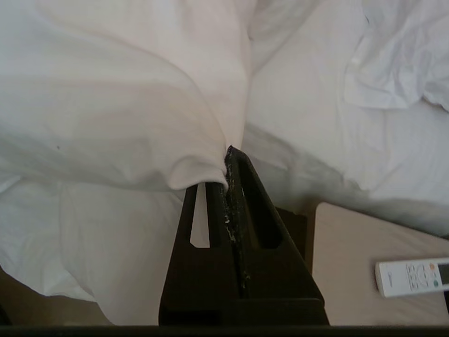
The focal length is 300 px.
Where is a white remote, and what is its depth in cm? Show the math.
Location: (414, 276)
Opposite edges: (418, 260), (422, 292)
Apparent size = sqrt((422 - 418)**2 + (292 - 260)**2) = 32 px
Real size ~ 5.0 cm
Depth = focal length * real size / apparent size = 300 * 5.0 / 32 = 46.9 cm
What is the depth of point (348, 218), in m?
0.491
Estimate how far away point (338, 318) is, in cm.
43.3
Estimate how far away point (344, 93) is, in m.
0.448
